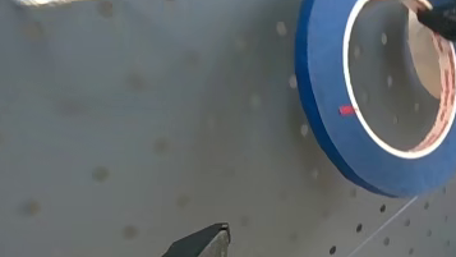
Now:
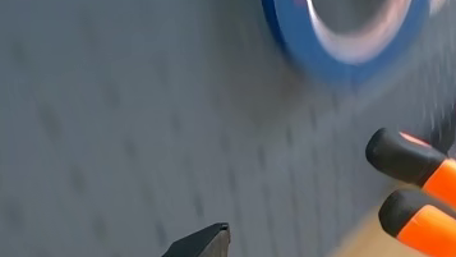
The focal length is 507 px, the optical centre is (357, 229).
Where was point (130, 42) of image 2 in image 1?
[149, 174]
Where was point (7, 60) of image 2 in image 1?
[23, 207]
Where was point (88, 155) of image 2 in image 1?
out of view
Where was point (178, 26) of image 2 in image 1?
[199, 152]
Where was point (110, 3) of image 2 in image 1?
[126, 140]
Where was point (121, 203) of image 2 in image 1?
out of view
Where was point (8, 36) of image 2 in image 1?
[24, 185]
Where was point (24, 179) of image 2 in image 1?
out of view
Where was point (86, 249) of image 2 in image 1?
out of view
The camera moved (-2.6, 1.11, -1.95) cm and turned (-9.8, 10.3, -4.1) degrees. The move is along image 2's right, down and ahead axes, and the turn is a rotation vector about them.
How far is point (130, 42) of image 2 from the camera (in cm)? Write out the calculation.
In image 1: (149, 174)
Lens distortion: small
Without the rotation = (149, 174) rotated by (9.8, -10.3, 4.1) degrees = (30, 53)
Shift in x = 30 - 130 = -100 px
Pixels from centre = 30 - 357 = -327 px
Depth = (focal length · move right - pixels from centre · move ahead) / shift = (507 · (-2.6) - (-327) · (-1.95)) / (-100) = (-1318.2 - 637.65) / (-100) = -1955.85 / (-100) = 19.6 cm
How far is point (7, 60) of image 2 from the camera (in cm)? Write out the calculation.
In image 1: (23, 207)
Lens distortion: too large to triangulate
Estimated depth ≈ 16.2 cm
